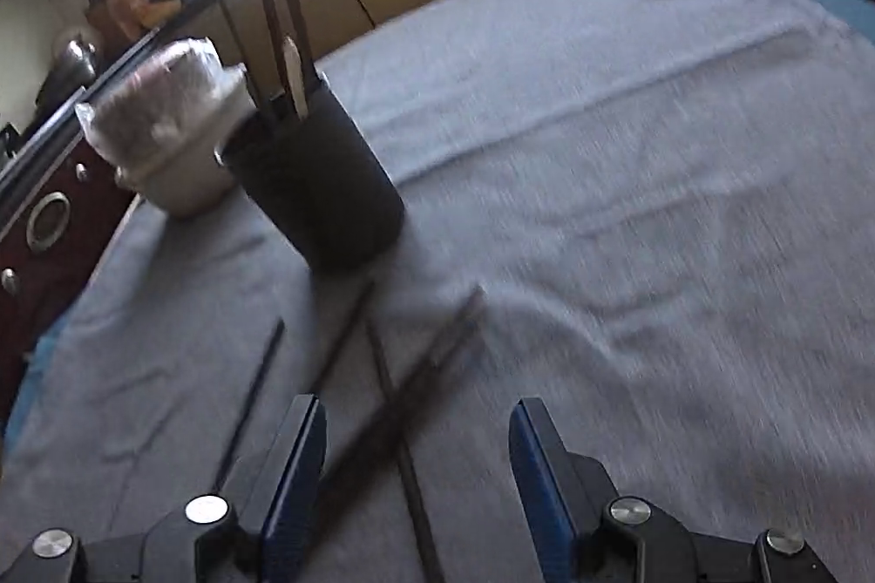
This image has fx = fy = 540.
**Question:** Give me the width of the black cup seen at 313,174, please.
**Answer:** 7.3 cm

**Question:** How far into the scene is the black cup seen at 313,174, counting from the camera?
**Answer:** 29.0 cm

